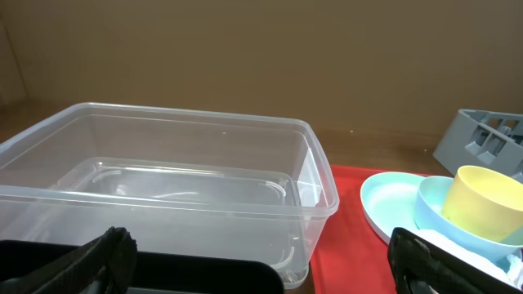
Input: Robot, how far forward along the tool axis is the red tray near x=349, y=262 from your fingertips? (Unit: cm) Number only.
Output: 14.1
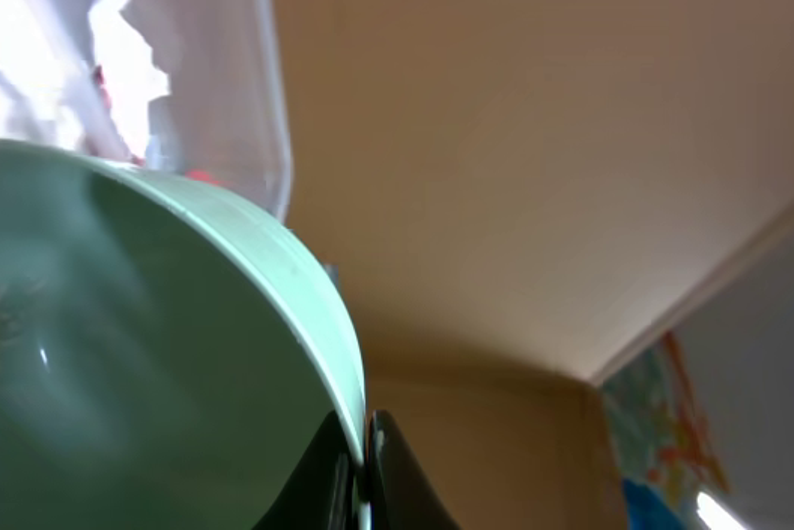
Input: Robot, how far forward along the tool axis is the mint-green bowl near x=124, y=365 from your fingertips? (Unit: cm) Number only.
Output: 4.4
